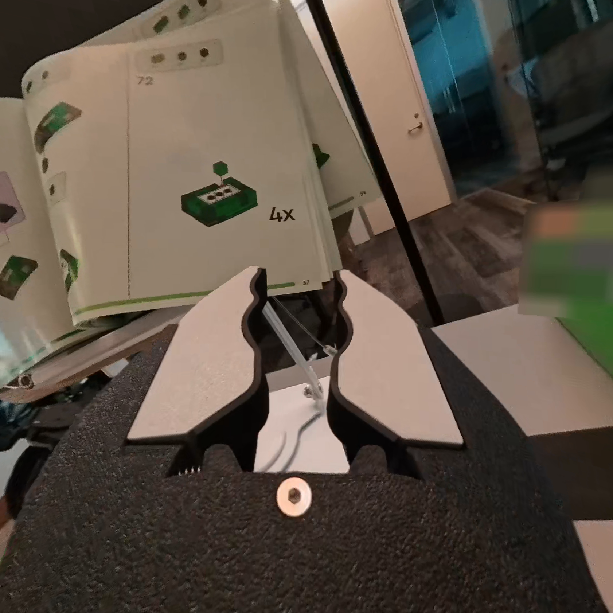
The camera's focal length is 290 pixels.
The depth of point 321,461 minus the depth of point 143,195 comes out to 8.5 cm.
Relative to point 213,596, point 519,139 is further back by 270.5 cm.
Taking depth into account, point 213,596 and point 167,529 are 1.1 cm apart.
The distance from the camera to point 559,15 comes out to 272.8 cm.
In camera coordinates, point 167,529 has a depth of 4.6 cm.
The camera depth at point 306,450 is 25.6 cm.
The distance from point 321,461 to point 306,450 is 2.0 cm.
